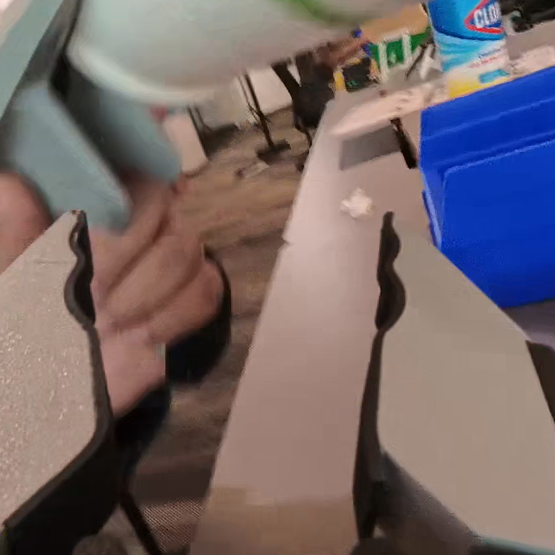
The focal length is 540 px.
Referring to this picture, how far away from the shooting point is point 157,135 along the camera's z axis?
0.169 m

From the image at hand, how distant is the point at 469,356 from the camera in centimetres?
9.0

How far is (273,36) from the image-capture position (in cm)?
11.9

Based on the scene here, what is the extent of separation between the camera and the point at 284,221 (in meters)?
3.389

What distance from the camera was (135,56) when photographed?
135mm

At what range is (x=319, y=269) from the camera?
512 mm

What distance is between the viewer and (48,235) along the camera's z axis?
113 mm

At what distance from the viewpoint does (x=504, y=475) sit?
0.236 feet

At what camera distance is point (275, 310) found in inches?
18.26
